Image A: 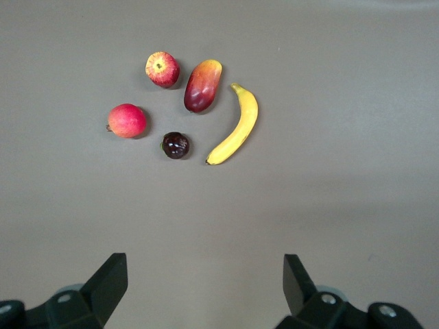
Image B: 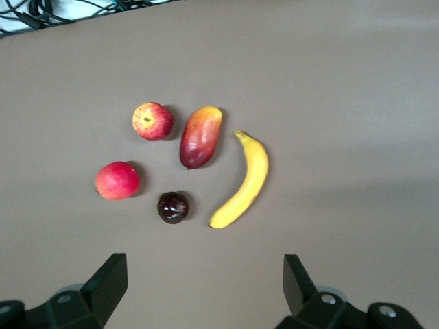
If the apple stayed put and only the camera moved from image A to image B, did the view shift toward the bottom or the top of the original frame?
the top
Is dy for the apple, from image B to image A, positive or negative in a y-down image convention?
negative
